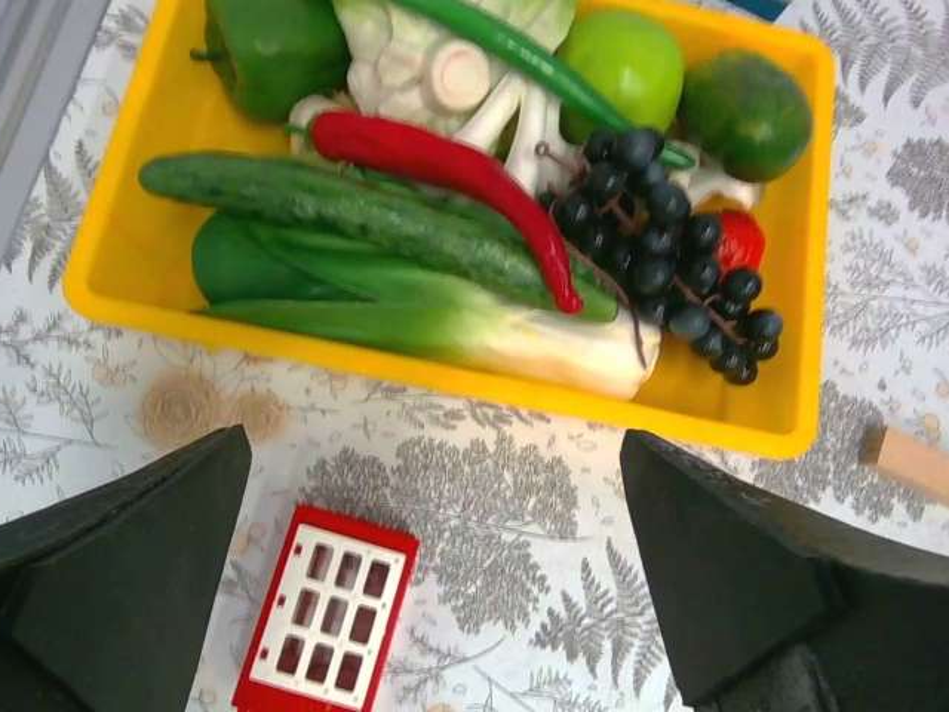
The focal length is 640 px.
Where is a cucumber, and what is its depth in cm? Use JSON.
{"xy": [279, 192], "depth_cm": 27.6}
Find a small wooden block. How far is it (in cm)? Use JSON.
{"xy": [899, 456], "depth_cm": 36.8}
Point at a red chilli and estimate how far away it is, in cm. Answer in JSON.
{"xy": [371, 141], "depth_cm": 30.1}
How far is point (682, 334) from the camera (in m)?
0.30
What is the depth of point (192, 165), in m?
0.28
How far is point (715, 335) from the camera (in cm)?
30.5
